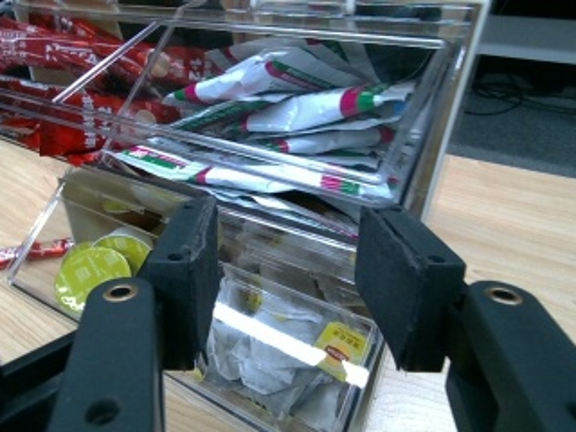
Please tell me the depth of point (396,227) as seen from the camera. Reply in plain English.
=> It's 90 millimetres away.
Please tell me the depth of point (15,269) as seen from the camera. Reply in plain English.
=> It's 275 millimetres away.
Please tell me the depth of point (283,396) as seen from the camera. Reply in plain English.
=> It's 231 millimetres away.
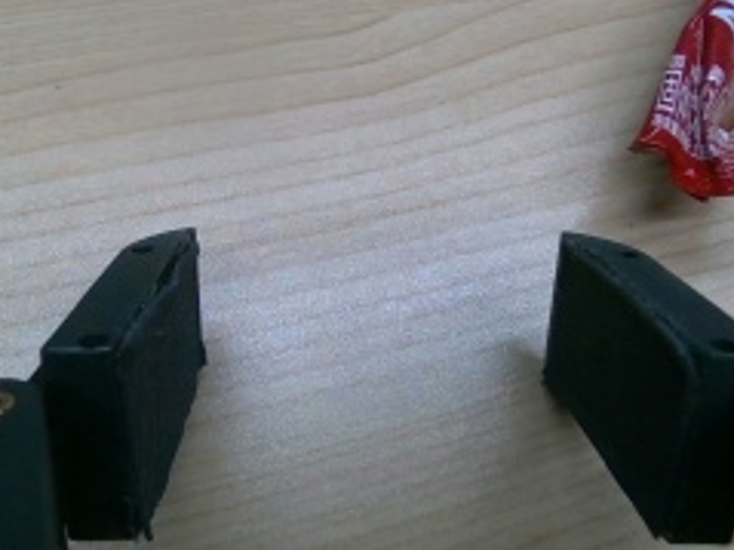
Please tell me the depth of point (317,333) as seen from the camera. Reply in plain English.
=> It's 112 millimetres away.
Please tell me the depth of point (707,241) as seen from the camera. Reply in plain English.
=> It's 127 millimetres away.
Please tell me the depth of point (155,118) as seen from the camera. Reply in plain English.
=> It's 130 millimetres away.
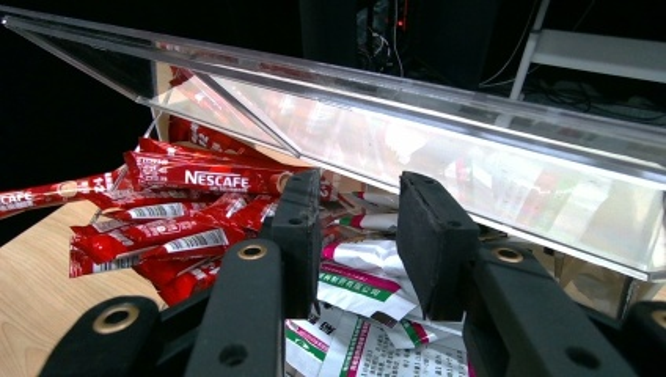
Please tell me the depth of point (387,71) as seen from the camera. Reply in plain English.
=> It's 1846 millimetres away.
Please tell me the depth of point (85,90) as seen from the camera. Reply in plain English.
=> It's 938 millimetres away.
Please tell me the depth of point (223,192) as seen from the camera. Reply in plain English.
=> It's 209 millimetres away.
